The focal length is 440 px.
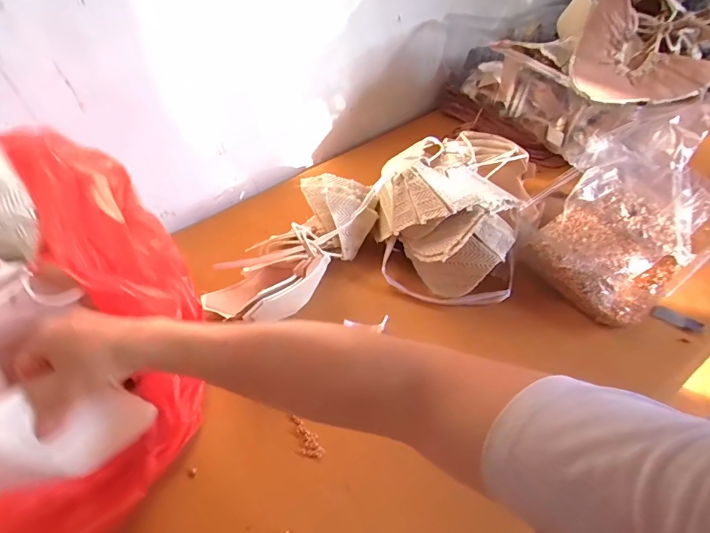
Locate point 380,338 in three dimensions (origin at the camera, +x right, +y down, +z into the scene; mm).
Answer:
(17, 49, 299)

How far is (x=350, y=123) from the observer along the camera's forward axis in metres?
0.79

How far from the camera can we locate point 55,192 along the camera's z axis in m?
0.39

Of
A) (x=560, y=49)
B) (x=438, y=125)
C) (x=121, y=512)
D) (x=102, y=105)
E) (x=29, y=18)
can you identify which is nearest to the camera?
(x=121, y=512)

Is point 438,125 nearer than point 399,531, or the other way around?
point 399,531

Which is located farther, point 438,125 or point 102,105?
point 438,125

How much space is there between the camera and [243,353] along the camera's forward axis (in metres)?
0.31

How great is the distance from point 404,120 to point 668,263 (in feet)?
1.64

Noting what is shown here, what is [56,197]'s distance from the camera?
1.283 feet

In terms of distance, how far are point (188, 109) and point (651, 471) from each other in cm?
64.6

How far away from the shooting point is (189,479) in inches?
16.90

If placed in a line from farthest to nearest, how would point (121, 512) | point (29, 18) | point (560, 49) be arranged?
1. point (560, 49)
2. point (29, 18)
3. point (121, 512)

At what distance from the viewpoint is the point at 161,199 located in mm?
656

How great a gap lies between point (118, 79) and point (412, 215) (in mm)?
405

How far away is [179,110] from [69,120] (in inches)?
5.41

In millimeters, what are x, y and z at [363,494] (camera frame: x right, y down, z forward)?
(8, 216, 413)

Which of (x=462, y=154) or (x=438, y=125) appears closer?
(x=462, y=154)

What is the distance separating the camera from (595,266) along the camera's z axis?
0.50 m

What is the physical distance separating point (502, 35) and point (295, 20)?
0.47 metres

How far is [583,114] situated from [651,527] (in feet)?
1.91

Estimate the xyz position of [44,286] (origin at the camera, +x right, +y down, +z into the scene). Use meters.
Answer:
(-0.280, 0.018, 0.394)

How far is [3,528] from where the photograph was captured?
323mm

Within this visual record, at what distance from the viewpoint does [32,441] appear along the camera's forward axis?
35.3cm
